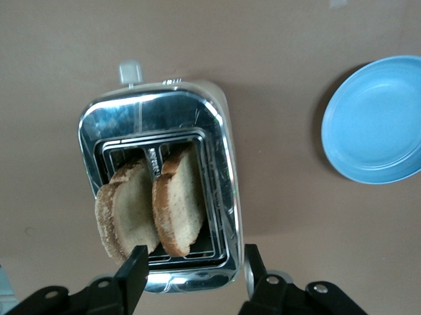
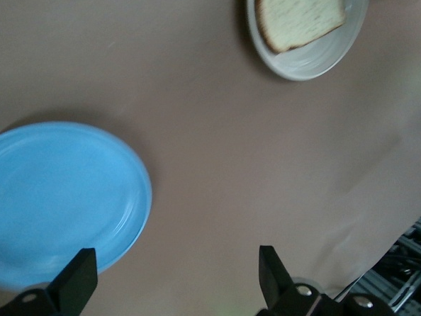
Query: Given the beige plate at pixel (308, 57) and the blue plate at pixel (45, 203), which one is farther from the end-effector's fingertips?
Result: The beige plate.
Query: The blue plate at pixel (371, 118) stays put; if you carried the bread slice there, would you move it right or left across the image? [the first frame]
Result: Right.
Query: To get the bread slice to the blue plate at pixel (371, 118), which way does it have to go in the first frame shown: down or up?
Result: Up.
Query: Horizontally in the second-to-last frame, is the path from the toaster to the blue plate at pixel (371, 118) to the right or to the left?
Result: Right.
